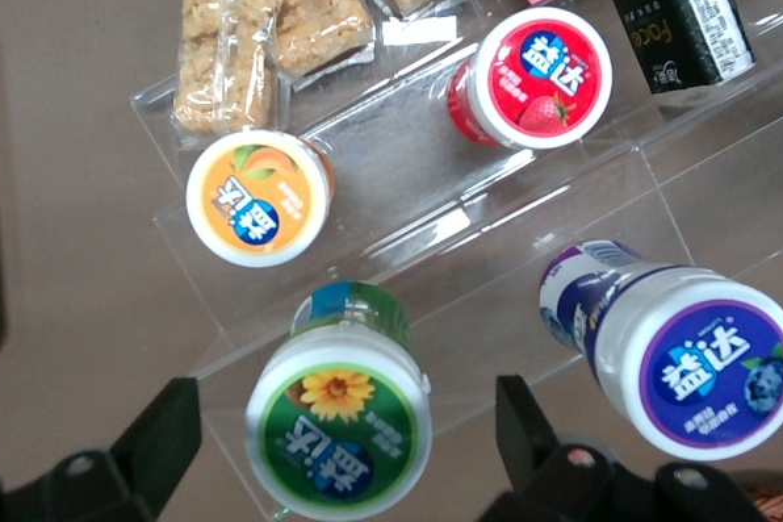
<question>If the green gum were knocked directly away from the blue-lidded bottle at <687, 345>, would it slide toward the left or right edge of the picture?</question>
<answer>left</answer>
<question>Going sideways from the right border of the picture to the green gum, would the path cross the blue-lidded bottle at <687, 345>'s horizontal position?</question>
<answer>yes</answer>
